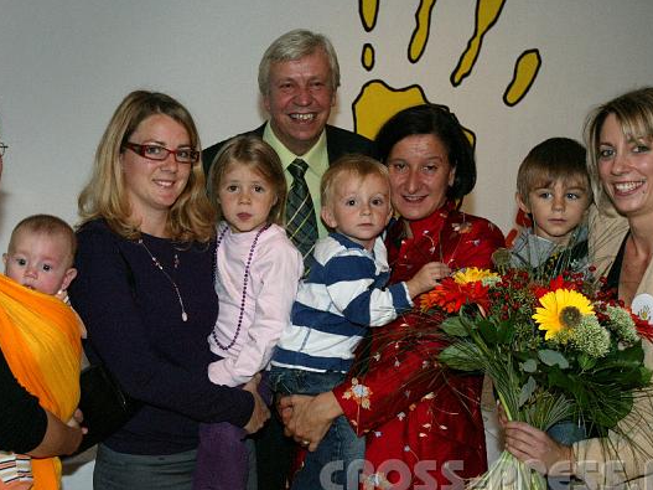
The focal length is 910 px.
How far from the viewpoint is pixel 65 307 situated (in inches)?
93.8

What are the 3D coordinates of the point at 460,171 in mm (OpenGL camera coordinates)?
(430, 235, -2933)

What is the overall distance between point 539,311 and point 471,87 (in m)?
2.98

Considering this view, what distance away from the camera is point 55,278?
2.48 meters

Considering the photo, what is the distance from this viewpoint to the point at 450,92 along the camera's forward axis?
15.9 feet

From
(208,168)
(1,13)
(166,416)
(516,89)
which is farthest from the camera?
(516,89)

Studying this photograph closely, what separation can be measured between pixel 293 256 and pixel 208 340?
37 centimetres

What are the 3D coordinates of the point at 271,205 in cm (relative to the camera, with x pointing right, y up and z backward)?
(-17, 12, -278)

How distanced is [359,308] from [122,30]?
2201mm

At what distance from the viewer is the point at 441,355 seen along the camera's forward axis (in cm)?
226

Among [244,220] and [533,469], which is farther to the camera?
[244,220]

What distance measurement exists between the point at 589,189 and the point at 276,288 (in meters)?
1.12

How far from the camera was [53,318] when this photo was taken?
2.30 m

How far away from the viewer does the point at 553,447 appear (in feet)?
7.36

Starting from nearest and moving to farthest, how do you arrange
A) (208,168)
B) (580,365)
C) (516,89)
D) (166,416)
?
1. (580,365)
2. (166,416)
3. (208,168)
4. (516,89)

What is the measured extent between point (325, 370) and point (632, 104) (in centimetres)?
115

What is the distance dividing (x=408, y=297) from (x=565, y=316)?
0.66m

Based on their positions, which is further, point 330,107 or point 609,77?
point 609,77

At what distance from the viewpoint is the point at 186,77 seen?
4308 millimetres

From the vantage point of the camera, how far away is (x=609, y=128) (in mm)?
2520

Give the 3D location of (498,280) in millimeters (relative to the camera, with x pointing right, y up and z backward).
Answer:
(423, -88, -2253)

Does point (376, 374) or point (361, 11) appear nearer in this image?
point (376, 374)

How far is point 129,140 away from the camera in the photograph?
2547 millimetres
